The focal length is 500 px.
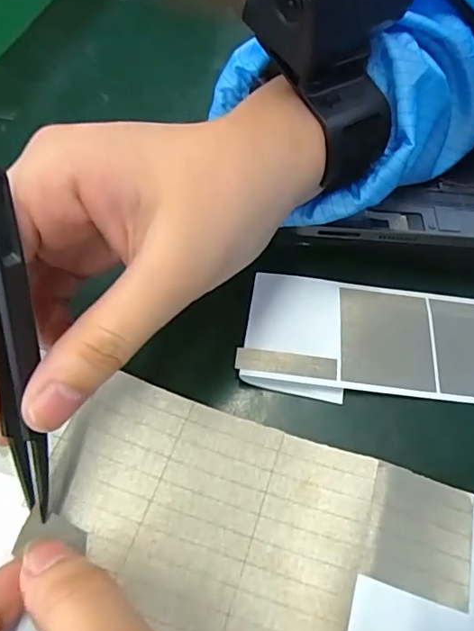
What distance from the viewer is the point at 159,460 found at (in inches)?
8.31

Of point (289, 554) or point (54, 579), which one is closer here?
point (54, 579)

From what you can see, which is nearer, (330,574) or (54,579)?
(54,579)

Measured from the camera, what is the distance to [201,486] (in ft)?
0.683

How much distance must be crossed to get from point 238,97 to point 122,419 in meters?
0.145

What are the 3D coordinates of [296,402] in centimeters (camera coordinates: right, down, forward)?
(2.7, 3.7, 22.4)

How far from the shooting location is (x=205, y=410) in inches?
8.71

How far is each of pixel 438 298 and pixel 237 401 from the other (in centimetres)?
11.5

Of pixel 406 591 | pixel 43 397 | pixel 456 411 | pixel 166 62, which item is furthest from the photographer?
pixel 166 62

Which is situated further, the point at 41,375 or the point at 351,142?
the point at 351,142

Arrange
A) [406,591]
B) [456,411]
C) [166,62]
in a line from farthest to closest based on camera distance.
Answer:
1. [166,62]
2. [456,411]
3. [406,591]

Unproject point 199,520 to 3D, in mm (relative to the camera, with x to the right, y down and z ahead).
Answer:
(-12, 75, 203)

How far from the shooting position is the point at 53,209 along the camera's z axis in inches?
5.97

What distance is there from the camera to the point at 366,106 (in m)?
0.192

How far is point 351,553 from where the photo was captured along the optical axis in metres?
0.191

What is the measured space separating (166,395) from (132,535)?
0.168 feet

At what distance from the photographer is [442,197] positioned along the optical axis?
25.4 centimetres

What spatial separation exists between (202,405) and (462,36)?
20.1cm

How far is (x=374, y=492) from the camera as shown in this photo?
0.199 metres

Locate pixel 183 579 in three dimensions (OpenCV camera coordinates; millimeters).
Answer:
(-17, 90, 194)

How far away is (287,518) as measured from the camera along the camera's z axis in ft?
0.659

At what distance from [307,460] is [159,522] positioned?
0.060 metres

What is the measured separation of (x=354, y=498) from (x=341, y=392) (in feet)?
0.143
